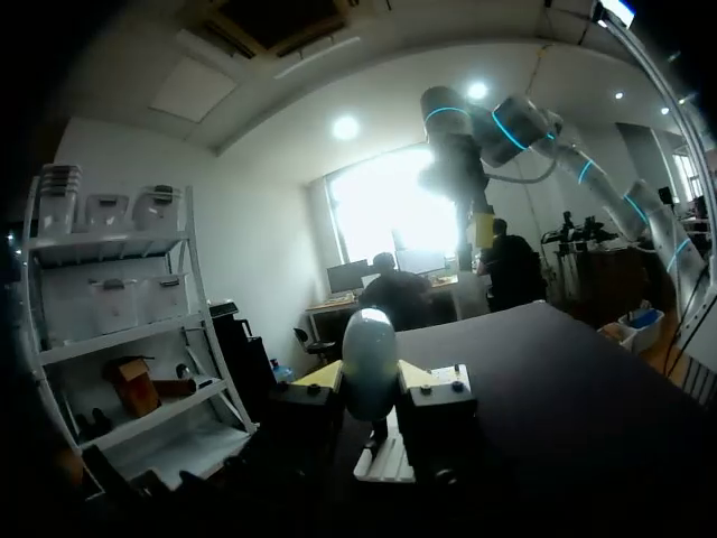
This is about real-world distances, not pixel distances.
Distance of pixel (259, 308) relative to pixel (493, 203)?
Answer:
2.95 metres
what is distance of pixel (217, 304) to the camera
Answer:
1.48 metres
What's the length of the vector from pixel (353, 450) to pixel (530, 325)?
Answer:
0.55 metres
